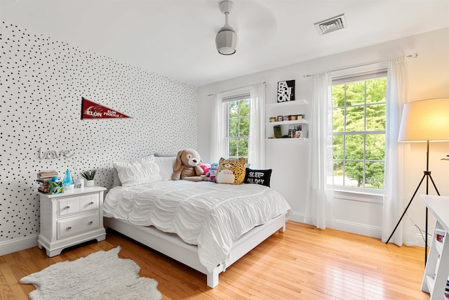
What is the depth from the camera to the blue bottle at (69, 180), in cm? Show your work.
Opposite edges: (67, 169), (69, 190)
True span parallel to the image plane ≈ 24.7 cm
Apparent span = √((69 - 67)² + (190 - 169)²) = 21 px
Focal length ≈ 210 px
Distance from the camera = focal length × true span / apparent span = 210 × 24.7 / 21 = 247.0 cm
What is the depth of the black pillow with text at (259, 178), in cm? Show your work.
Opposite edges: (245, 174), (270, 178)
True span parallel to the image plane ≈ 35.0 cm
Apparent span = √((270 - 245)² + (178 - 174)²) = 25 px
Distance from the camera = focal length × true span / apparent span = 210 × 35.0 / 25 = 294.0 cm
